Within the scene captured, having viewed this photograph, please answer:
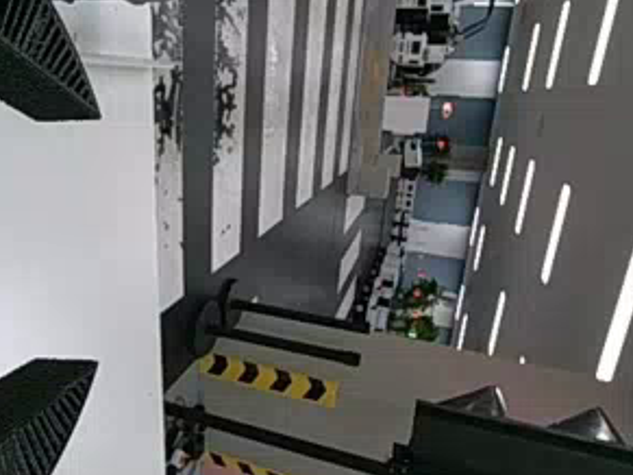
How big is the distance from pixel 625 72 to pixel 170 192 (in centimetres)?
461.3

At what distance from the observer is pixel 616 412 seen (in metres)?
2.585

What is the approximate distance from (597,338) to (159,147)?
13.560 feet

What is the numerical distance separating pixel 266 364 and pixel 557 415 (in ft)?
4.979

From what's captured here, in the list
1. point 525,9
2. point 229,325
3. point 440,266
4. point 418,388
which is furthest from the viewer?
point 440,266

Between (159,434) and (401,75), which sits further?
(401,75)

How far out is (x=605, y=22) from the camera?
17.875 feet

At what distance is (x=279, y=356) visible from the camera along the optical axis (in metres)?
2.704

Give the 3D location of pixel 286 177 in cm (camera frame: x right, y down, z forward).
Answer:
(-25.4, -48.3, 380.3)

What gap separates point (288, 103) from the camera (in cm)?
355.1

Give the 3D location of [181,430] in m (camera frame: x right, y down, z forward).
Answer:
(-0.731, 1.043, 2.476)

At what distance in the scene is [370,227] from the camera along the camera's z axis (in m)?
10.454

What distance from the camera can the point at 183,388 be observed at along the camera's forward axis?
8.282ft

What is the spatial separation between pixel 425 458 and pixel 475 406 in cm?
28.9

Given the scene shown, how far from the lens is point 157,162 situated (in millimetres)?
1931

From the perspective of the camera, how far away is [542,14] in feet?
30.312

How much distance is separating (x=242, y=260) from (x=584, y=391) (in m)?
2.119

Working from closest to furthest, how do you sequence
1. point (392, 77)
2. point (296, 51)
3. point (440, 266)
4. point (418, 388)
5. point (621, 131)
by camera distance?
point (418, 388) → point (296, 51) → point (621, 131) → point (392, 77) → point (440, 266)

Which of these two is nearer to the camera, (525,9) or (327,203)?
(327,203)

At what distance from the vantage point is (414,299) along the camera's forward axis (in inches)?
423.87

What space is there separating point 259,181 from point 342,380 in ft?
4.634

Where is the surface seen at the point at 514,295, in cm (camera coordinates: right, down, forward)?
(314.6, 92.7, 793.2)

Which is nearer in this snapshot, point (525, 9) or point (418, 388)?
point (418, 388)
